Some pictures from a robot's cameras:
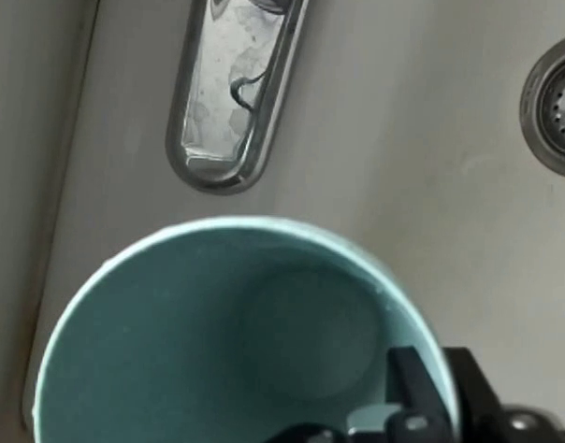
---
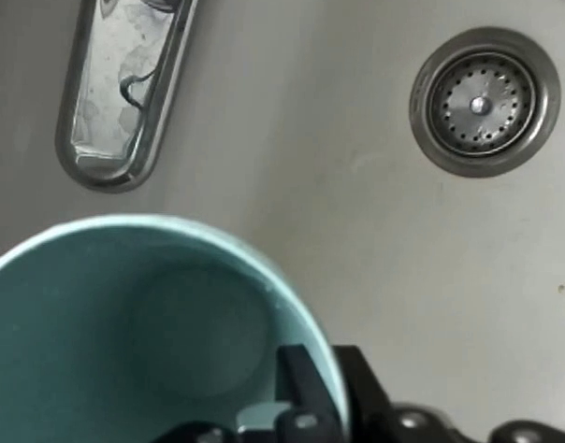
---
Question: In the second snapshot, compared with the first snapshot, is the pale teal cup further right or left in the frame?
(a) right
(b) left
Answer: b

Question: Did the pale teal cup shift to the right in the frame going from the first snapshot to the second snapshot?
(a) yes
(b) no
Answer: b

